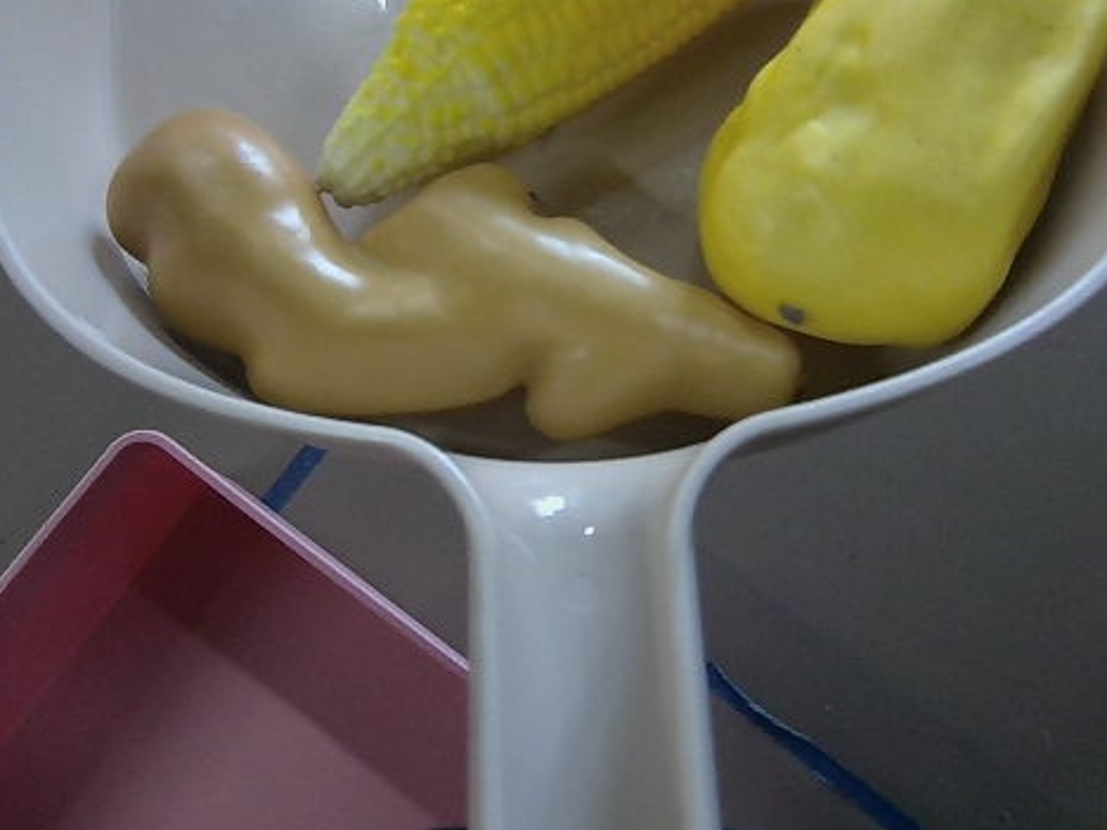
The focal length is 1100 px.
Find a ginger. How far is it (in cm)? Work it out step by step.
Pixel: (469, 299)
Edge pixels: (113, 230), (795, 368)
Span in pixels = √((795 - 113)² + (368 - 230)²) = 696 px
True span ≈ 11.1 cm
Distance from the camera = focal length · true span / span in pixels = 1100 · 11.1 / 696 = 17.5 cm
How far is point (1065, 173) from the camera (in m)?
0.184
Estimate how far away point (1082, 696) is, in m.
0.466
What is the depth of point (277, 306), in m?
0.167
